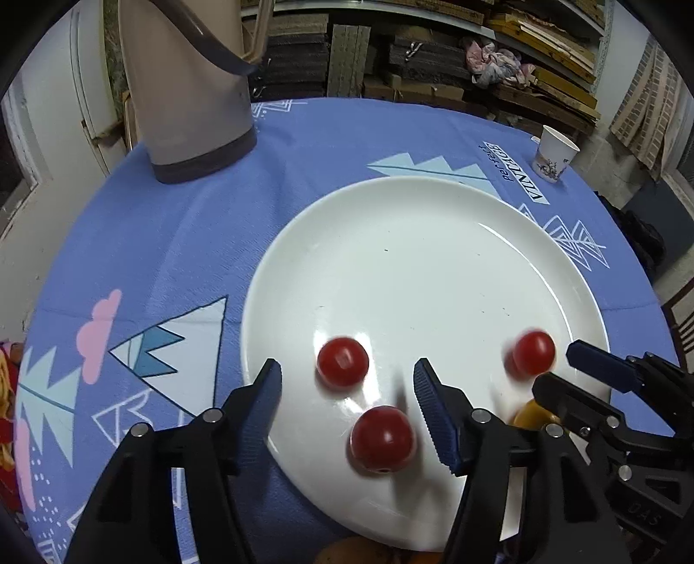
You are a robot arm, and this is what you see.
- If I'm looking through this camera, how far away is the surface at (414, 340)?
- The camera sees the surface at (414, 340) at a depth of 161 millimeters.
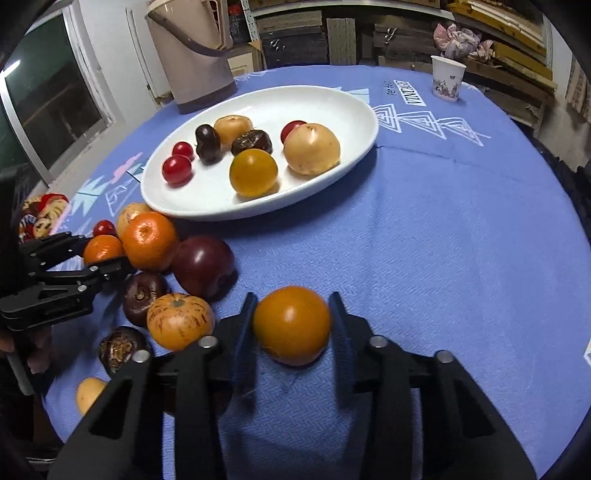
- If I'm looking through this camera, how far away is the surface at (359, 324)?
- The camera sees the surface at (359, 324) at a depth of 91 millimeters.
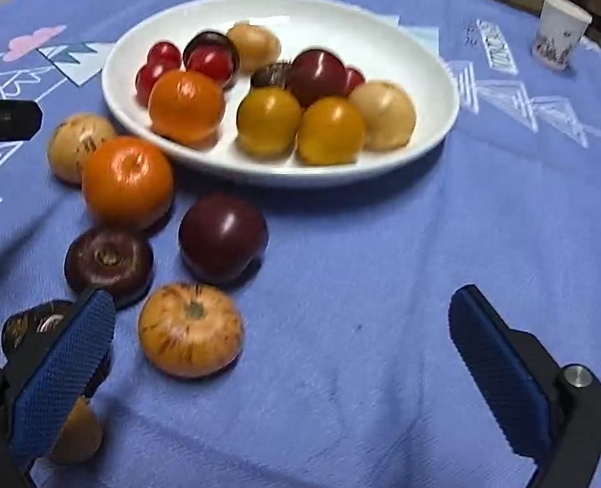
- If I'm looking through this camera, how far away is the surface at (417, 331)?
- The camera sees the surface at (417, 331) at a depth of 186 millimeters.
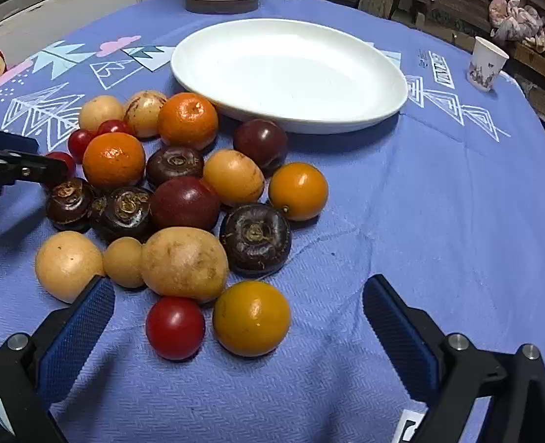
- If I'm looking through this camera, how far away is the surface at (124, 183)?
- The camera sees the surface at (124, 183) at a depth of 181 millimeters.
